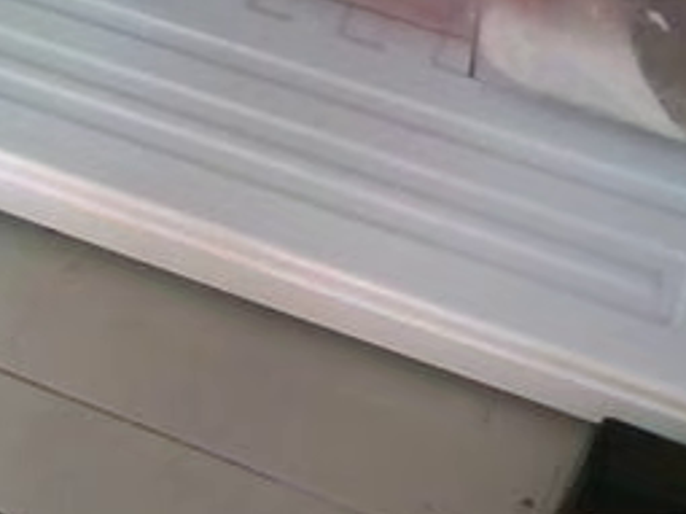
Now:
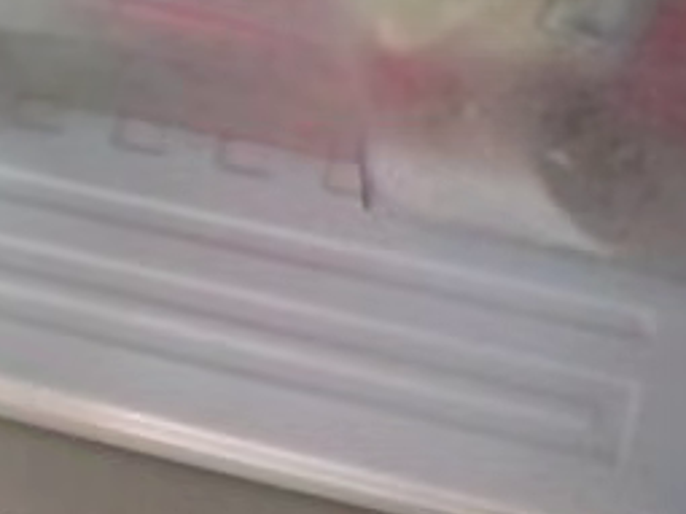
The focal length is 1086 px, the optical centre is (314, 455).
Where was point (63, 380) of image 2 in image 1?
[176, 201]
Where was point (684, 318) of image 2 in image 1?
out of view
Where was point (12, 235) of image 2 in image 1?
[146, 72]
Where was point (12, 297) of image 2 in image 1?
[139, 124]
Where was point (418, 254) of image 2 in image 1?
[511, 127]
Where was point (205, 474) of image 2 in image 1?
[283, 328]
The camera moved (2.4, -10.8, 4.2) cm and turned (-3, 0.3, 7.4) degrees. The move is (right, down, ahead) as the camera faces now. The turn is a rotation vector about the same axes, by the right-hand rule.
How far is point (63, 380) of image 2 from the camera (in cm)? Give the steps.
Same point in image 1: (176, 201)
Lens distortion: small
Without the rotation = (176, 201) rotated by (3, -0.3, -7.4) degrees = (133, 161)
Shift in y = 161 - 380 = -219 px
Pixels from centre = 161 - 455 = -294 px
Depth = (focal length * move down - pixels from centre * move ahead) / shift = (1086 * (-10.8) - (-294) * 4.2) / (-219) = (-11728.8 - (-1234.8)) / (-219) = -10494 / (-219) = 47.9 cm
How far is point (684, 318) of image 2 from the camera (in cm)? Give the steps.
Same point in image 1: out of view, so can't triangulate
Depth ≈ 45.7 cm
